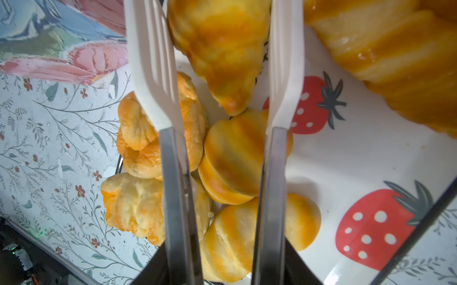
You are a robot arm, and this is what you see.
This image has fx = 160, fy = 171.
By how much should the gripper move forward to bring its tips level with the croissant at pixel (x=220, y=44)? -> 0.049 metres
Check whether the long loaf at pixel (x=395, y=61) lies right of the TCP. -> yes
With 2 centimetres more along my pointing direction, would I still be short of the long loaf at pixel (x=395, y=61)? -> yes
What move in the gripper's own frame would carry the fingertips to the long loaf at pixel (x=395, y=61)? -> 0.097 metres right; 0.084 metres up; 0.036 metres forward
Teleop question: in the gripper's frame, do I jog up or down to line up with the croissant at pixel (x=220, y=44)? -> up
